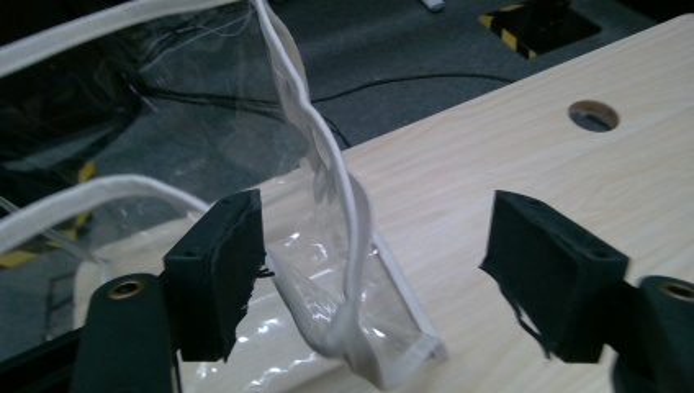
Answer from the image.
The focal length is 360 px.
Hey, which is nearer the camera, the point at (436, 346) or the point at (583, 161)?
The point at (436, 346)
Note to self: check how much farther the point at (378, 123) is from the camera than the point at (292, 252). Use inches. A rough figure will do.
Around 37 inches
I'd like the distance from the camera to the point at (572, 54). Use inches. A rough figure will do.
Around 53 inches
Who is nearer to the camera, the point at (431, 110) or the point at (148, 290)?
The point at (148, 290)
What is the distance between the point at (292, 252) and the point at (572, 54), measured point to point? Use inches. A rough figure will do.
Around 59 inches
